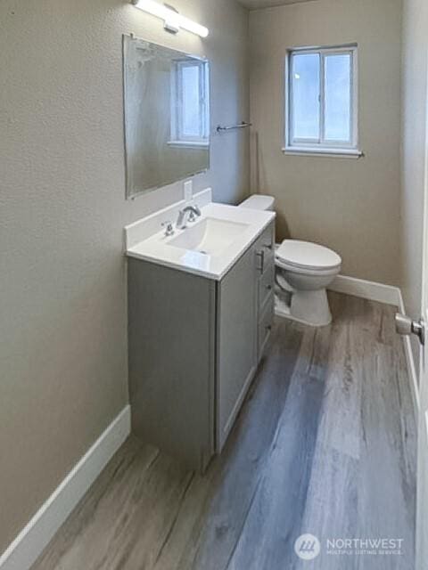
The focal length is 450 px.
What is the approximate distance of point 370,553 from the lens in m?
1.51

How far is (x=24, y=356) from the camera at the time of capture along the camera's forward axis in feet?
4.53

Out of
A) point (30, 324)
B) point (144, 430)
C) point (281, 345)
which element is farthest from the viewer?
point (281, 345)

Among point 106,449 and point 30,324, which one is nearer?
point 30,324

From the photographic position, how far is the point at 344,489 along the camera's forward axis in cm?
176

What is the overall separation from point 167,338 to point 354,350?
144 centimetres

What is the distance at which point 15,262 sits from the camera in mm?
1308

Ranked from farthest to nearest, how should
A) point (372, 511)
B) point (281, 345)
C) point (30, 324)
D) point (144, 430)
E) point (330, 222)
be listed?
point (330, 222), point (281, 345), point (144, 430), point (372, 511), point (30, 324)

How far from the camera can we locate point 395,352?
9.07ft

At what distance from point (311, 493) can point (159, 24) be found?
207cm

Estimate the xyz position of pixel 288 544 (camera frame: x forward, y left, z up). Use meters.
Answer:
(1.54, -0.25, -0.88)

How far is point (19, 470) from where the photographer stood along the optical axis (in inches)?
55.6

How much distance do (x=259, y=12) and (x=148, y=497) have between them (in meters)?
3.32

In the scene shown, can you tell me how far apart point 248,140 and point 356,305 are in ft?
5.08

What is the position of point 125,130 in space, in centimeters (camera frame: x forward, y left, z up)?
(181, 35, 62)

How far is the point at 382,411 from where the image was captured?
2.21 m

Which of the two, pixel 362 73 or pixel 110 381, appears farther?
pixel 362 73

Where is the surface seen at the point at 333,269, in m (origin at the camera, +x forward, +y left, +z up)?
(2.97, -0.78, 0.10)

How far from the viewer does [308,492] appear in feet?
5.73

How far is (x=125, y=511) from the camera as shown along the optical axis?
65.7 inches

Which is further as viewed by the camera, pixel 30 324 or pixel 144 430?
pixel 144 430

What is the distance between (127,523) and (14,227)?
43.3 inches

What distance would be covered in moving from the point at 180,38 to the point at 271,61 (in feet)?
4.61
